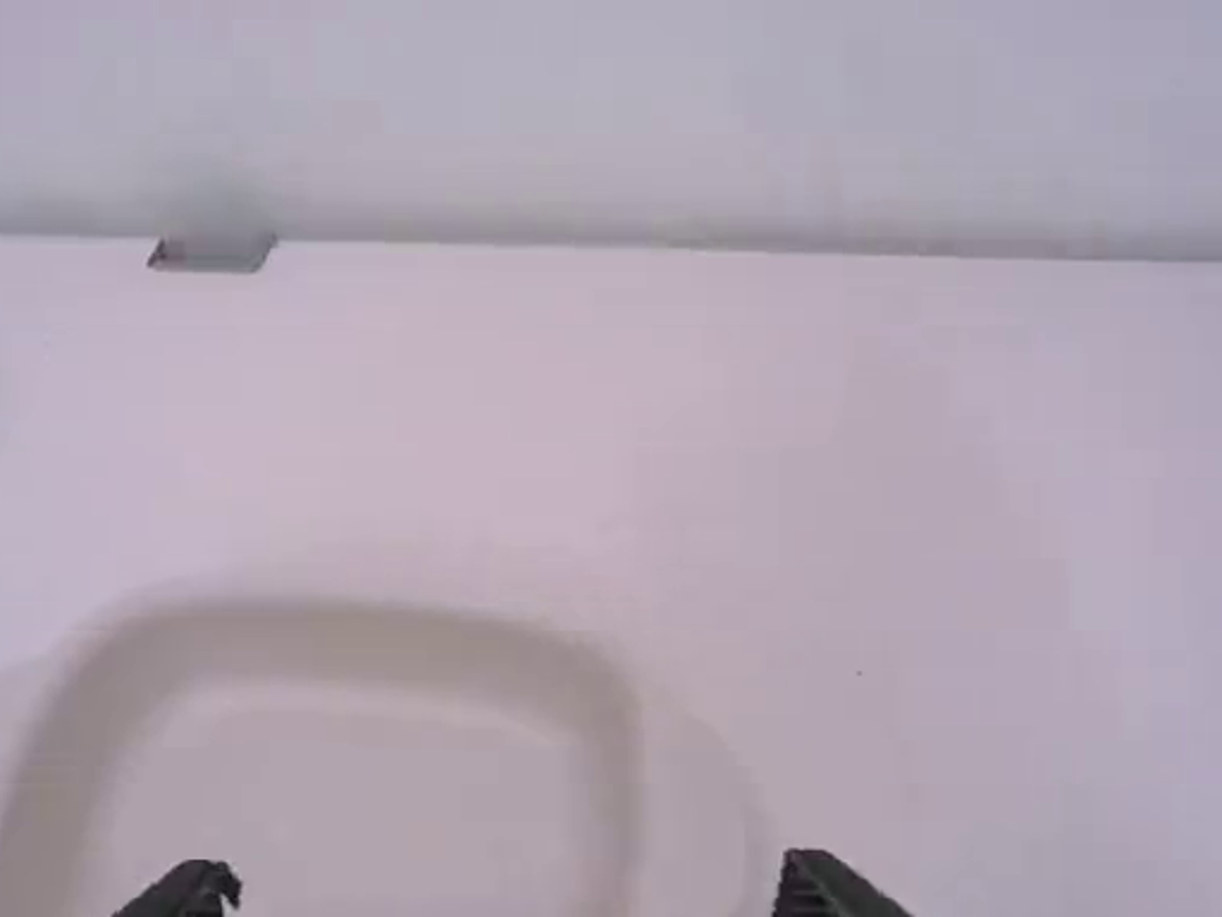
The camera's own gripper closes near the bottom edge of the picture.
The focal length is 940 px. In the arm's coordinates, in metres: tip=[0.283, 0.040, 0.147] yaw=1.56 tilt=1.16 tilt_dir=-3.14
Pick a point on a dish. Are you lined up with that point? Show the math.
Dish: at (335, 772)
Going straight down, the gripper lands: below the picture
Offset right in the picture ≈ -0.064 m
Offset up in the picture ≈ 0.114 m
Picture right, in the arm's axes = (cos(yaw), sin(yaw)) = (cos(1.56), sin(1.56)) = (0.011, 1.000)
Picture up, in the arm's axes = (-sin(yaw), cos(yaw)) = (-1.000, 0.011)
Move = offset right * picture right + offset up * picture up = -0.064 * (0.011, 1.000) + 0.114 * (-1.000, 0.011) = (-0.115, -0.063) m
Target = tip + move = (0.283, 0.040) + (-0.115, -0.063) = (0.168, -0.023) m
Distance to move = sqrt((-0.115)^2 + (-0.063)^2) = 0.131 m
Lined up (within 0.02 m)? 0.131 >= 0.02, so no
